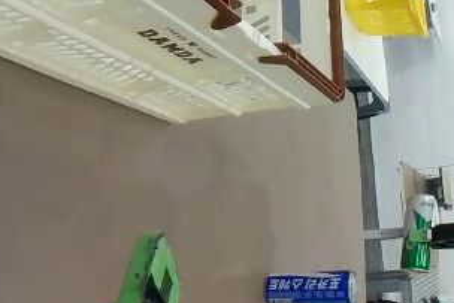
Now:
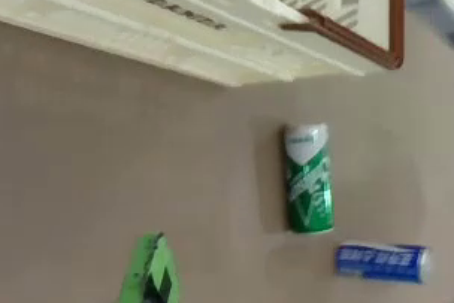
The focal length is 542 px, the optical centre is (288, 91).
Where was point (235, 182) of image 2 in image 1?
[181, 214]
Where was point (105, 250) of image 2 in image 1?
[76, 280]
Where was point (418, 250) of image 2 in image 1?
[345, 274]
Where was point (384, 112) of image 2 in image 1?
[297, 150]
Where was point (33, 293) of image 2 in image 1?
out of view
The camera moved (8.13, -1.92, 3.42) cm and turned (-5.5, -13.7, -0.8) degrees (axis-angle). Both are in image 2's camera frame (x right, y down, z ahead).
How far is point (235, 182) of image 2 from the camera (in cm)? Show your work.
Same point in image 1: (181, 214)
Lens distortion: too large to triangulate
Depth ≈ 58.9 cm
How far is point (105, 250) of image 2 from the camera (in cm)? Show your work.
Same point in image 1: (76, 280)
Lens distortion: too large to triangulate
Depth ≈ 44.4 cm
